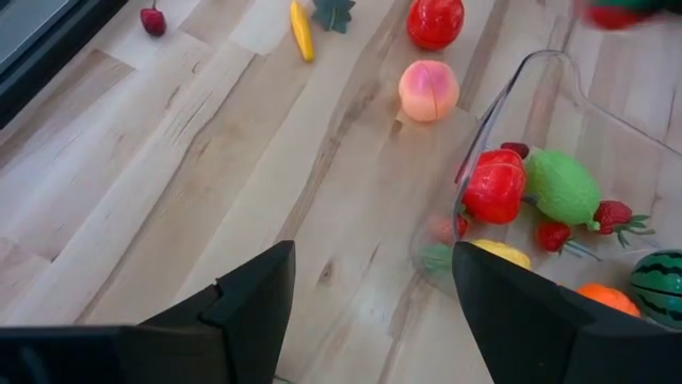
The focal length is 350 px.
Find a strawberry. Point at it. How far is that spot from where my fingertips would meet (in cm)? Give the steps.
Where the fingertips would meet: at (376, 255), depth ~ 11.0 cm
Strawberry: at (552, 233), depth ~ 28.7 cm
Ahead = object depth - fingertip depth = 28.7 - 11.0 = 17.7 cm
Right of the fingertips ~ 16.5 cm
Down from the fingertips ~ 1.3 cm
Total distance = sqrt(ahead**2 + right**2 + down**2) = sqrt(17.7**2 + 16.5**2 + 1.3**2) = 24.2 cm
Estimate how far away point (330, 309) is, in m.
0.26
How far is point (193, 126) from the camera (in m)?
0.29
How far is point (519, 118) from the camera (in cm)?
34.3
